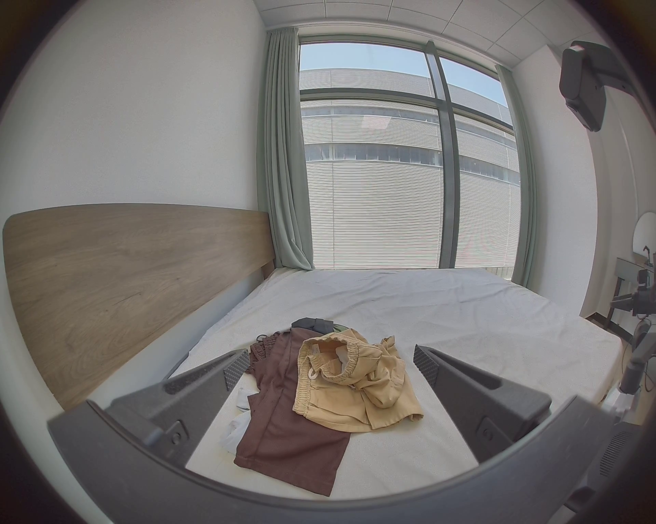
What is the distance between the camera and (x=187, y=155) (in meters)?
0.53

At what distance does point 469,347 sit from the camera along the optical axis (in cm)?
47.2

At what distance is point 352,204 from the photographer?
1448 millimetres

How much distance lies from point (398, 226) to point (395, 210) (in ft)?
0.47

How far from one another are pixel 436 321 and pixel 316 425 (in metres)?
0.62

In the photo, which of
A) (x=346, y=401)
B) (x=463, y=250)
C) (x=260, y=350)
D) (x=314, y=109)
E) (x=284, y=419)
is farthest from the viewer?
(x=463, y=250)

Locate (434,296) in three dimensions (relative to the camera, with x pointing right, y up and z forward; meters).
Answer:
(0.598, -0.190, 0.885)

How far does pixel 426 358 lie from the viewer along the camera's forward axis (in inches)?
3.15

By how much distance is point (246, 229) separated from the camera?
1.01 meters

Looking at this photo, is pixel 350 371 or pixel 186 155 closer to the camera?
pixel 350 371

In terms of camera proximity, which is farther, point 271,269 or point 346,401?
point 271,269

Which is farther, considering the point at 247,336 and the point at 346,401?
the point at 247,336

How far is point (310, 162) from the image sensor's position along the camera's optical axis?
54.10 inches

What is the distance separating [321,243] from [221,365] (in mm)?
1453

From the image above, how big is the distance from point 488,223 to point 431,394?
1.83 meters

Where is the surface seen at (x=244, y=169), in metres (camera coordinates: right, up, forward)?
(-0.569, 0.641, 1.051)

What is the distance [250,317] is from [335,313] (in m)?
0.37

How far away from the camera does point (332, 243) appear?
1508mm

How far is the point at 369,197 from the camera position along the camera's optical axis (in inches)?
56.62

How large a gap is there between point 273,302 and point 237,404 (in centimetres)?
55.7

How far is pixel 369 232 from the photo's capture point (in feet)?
4.92

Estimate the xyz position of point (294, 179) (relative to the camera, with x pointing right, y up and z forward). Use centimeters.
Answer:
(-25.5, 64.3, 126.8)

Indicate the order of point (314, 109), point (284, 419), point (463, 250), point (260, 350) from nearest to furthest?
point (284, 419) → point (260, 350) → point (314, 109) → point (463, 250)
